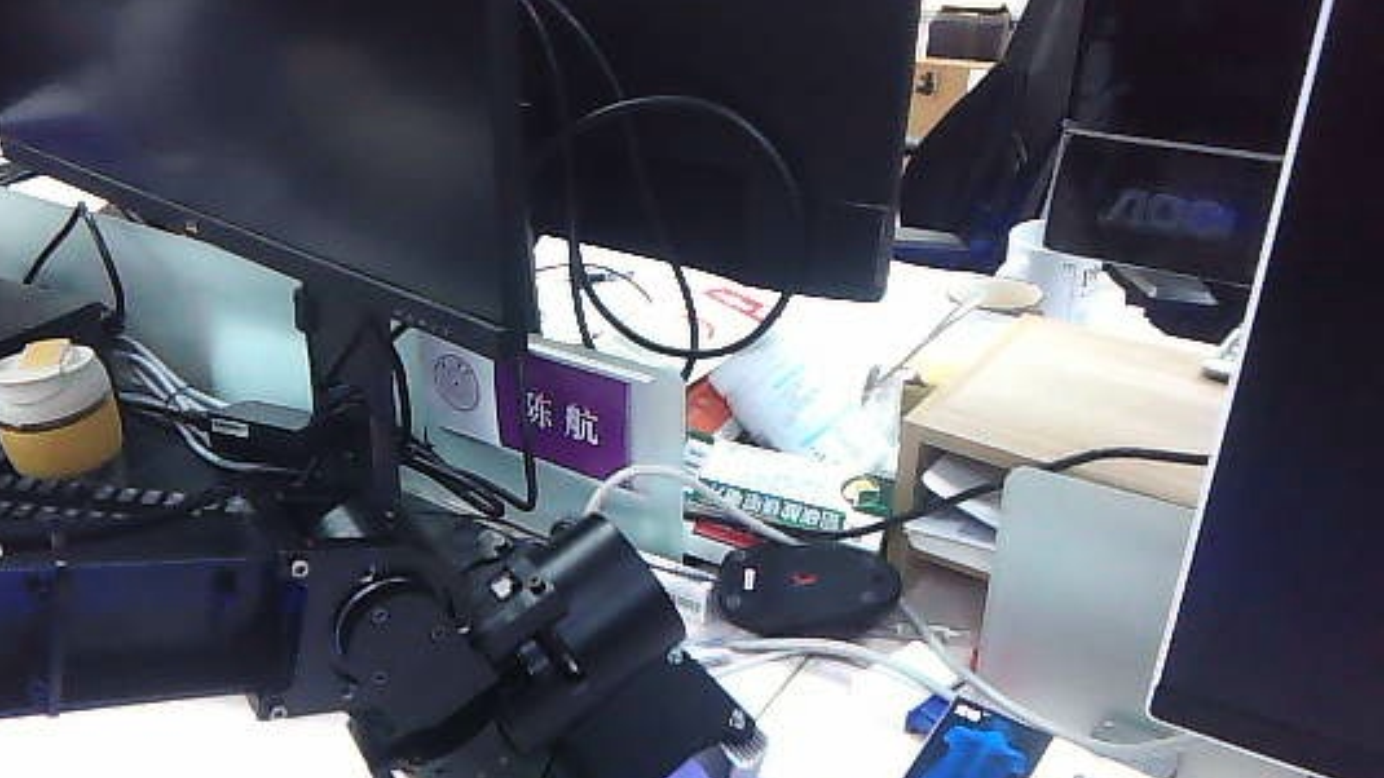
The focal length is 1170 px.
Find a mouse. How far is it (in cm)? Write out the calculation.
Position in the image: (823, 588)
Edge pixels: (717, 590), (901, 590)
Apparent span = 901 - 717 = 184 px
True span: about 11.1 cm
Distance = focal length * true span / apparent span = 1170 * 11.1 / 184 = 70.6 cm
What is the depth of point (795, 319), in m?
0.83
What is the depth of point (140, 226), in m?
0.99
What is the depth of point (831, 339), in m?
0.84
